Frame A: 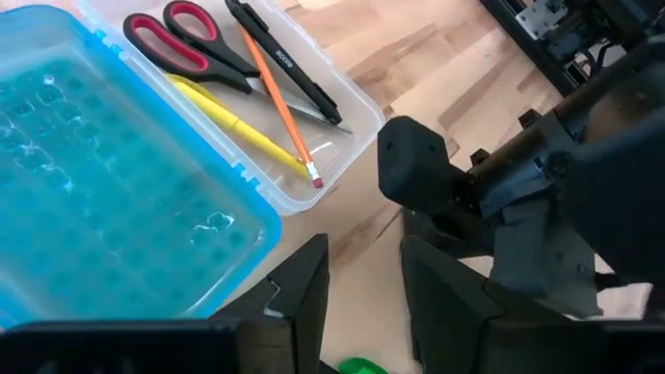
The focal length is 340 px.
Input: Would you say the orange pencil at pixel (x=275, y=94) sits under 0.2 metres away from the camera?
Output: no
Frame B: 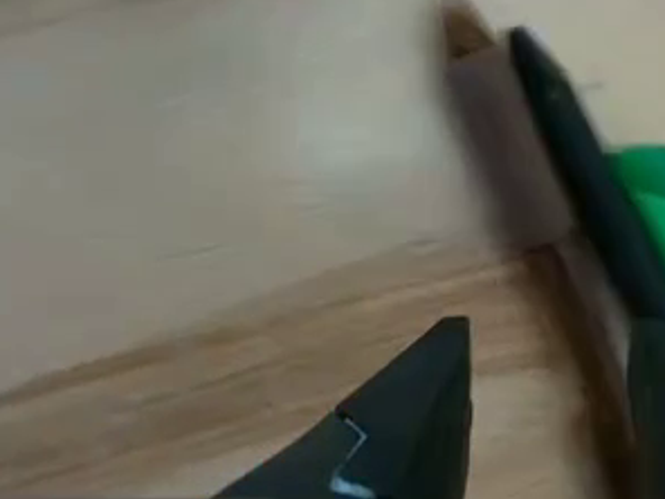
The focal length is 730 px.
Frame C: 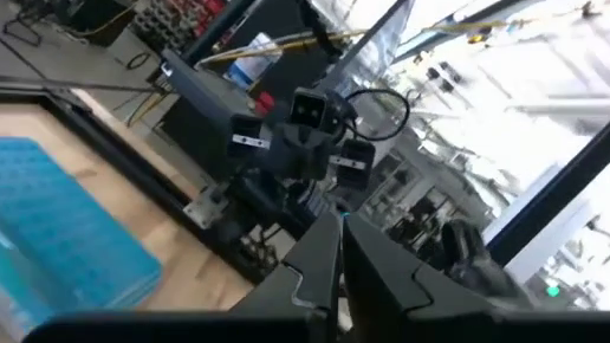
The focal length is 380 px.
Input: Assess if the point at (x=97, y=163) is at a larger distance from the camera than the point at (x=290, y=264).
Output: yes
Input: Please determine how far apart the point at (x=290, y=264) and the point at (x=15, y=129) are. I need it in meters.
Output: 0.610
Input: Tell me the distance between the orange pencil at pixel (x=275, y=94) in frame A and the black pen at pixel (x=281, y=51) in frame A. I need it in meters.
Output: 0.045
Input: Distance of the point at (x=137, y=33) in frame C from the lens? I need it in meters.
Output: 3.989
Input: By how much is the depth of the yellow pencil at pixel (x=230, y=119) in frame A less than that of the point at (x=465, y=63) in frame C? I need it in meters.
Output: 3.835
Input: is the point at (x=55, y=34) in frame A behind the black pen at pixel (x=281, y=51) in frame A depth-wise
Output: no
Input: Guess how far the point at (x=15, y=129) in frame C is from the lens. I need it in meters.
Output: 0.528
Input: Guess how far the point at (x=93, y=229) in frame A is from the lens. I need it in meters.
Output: 0.220
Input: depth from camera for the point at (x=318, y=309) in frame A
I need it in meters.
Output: 0.081
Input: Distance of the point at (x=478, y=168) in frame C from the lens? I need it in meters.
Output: 4.035
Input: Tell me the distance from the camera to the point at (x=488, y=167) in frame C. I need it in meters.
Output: 3.997
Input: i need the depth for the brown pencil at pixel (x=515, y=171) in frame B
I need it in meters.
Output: 0.136
